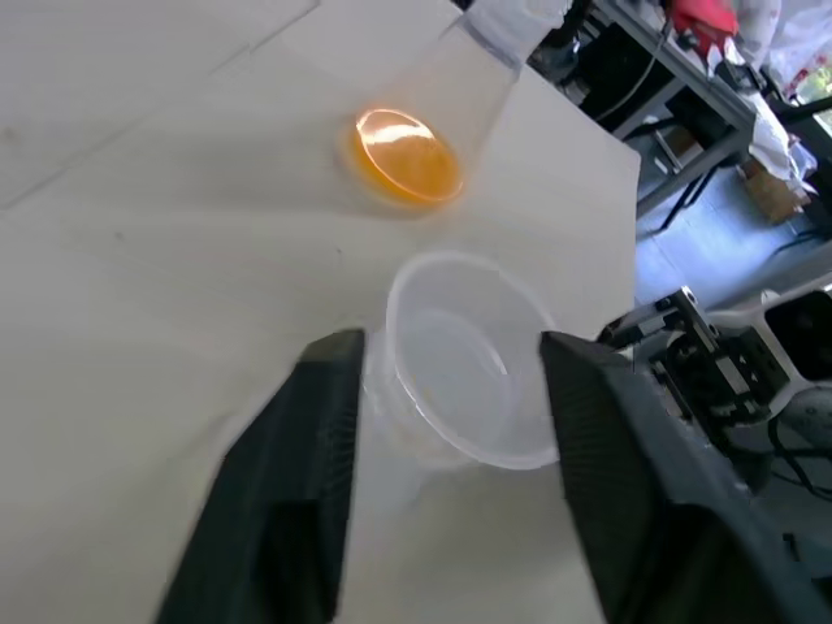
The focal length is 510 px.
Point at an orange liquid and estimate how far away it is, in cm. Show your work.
Location: (406, 161)
Opposite edges: (351, 128), (459, 190)
Apparent span = √((459 - 351)² + (190 - 128)²) = 125 px
Actual span ≈ 9.4 cm
Distance from the camera = focal length · actual span / apparent span = 510 · 9.4 / 125 = 38.4 cm
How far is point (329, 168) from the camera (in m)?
0.35
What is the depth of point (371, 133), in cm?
38.0
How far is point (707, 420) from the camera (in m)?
0.27
